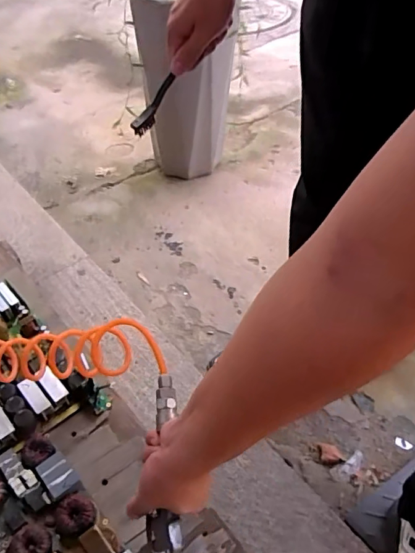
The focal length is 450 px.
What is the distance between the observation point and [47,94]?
2.101 m

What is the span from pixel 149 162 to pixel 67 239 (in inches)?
21.91

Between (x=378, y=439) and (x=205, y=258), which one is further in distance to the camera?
(x=205, y=258)

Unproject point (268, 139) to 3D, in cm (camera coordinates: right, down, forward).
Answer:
(21.7, -50.1, 178.9)

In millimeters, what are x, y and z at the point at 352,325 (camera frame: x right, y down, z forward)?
(78, 28, 254)

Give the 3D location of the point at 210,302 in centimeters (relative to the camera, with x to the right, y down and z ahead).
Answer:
(0.3, 6.9, 115.3)

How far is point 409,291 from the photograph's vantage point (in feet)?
0.776

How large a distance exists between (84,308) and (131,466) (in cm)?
46.6

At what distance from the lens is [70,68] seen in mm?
2308

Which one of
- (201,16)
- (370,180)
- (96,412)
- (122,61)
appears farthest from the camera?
(122,61)

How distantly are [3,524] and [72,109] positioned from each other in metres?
1.788

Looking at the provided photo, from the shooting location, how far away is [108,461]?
0.631 metres

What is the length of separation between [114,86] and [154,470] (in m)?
2.107

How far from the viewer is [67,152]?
1.693 meters

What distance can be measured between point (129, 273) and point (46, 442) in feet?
2.164

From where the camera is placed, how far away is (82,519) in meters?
0.547

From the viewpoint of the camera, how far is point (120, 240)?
1335 mm

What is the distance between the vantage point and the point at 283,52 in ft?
7.225

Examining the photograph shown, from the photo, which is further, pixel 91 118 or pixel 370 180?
pixel 91 118

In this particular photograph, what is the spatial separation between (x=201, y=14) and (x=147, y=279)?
758mm

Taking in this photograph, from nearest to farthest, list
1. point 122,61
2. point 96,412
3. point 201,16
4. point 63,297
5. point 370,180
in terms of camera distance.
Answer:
point 370,180 < point 201,16 < point 96,412 < point 63,297 < point 122,61

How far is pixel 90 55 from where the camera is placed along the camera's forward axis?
2.407 metres

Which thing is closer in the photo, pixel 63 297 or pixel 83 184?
pixel 63 297
